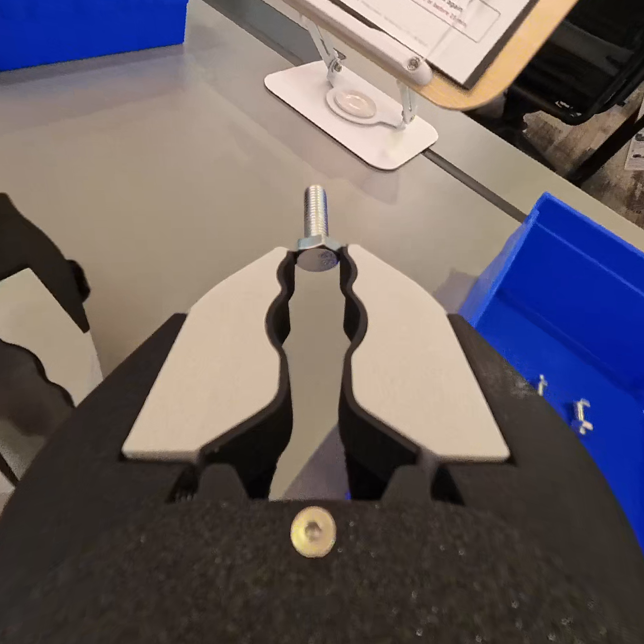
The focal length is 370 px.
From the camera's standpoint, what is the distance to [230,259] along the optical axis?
313 mm

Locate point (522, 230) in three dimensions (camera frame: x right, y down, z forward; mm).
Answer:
(155, -73, 277)

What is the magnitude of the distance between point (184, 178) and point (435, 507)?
36.6 cm

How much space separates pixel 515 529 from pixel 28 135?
0.45 m

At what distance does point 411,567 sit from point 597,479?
3.6 centimetres

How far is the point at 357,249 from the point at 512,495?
8.1cm

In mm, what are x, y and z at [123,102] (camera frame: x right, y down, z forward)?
(-218, -242, 371)

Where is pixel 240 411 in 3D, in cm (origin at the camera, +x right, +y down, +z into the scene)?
(-1.6, 1.6, 7.2)

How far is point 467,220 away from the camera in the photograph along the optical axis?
1.415ft

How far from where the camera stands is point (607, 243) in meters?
0.30

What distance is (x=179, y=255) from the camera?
0.989 feet

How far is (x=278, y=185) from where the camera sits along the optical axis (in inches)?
14.71

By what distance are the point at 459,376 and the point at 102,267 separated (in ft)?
0.94

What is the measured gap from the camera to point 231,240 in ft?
1.06

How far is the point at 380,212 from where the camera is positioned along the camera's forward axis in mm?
395

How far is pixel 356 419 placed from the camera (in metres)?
0.07

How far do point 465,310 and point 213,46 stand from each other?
0.50m

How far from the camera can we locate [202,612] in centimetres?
4.7
